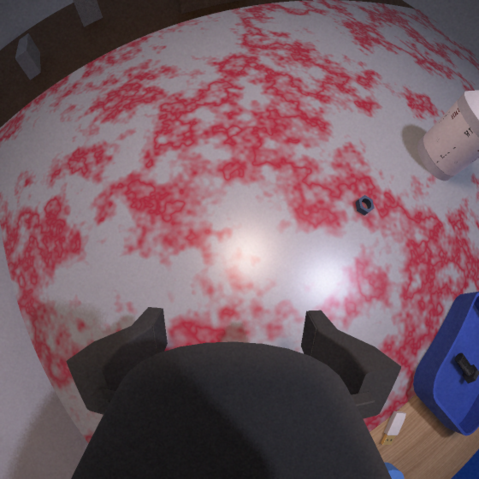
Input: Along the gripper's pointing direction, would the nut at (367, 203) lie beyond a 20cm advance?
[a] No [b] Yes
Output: a
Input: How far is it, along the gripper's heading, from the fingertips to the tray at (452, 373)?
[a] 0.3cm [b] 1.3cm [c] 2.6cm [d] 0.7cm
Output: c
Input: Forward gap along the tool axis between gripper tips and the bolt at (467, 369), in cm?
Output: 1.6cm
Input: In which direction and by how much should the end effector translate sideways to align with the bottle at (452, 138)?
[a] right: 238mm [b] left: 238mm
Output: a
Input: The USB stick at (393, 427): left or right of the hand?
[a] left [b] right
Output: b
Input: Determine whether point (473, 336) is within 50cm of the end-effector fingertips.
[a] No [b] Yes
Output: b
